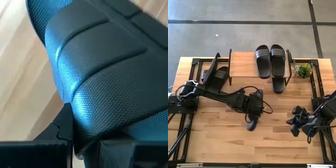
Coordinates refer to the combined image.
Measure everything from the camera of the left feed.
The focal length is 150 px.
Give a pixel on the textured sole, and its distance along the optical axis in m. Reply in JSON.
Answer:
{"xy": [119, 84], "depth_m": 0.073}

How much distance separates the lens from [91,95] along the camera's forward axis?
0.073 metres

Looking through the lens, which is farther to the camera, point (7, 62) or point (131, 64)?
point (7, 62)

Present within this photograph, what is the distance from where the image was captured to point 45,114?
25.3cm

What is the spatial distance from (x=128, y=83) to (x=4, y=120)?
26.3 cm

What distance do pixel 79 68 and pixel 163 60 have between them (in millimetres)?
43

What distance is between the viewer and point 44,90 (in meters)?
0.256

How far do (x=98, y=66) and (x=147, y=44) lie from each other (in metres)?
0.031

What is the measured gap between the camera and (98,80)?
75mm

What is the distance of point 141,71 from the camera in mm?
77

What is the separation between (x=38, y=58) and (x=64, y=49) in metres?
0.184

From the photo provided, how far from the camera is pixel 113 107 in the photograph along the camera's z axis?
0.224 ft

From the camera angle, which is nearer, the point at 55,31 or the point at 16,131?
the point at 55,31

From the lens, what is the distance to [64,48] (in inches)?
3.66

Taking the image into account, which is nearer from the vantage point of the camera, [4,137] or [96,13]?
[96,13]

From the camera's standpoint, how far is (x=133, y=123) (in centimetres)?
6.6

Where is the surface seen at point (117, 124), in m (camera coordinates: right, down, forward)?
(0.014, 0.017, 0.065)

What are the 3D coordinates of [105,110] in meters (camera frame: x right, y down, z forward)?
(0.009, 0.012, 0.068)
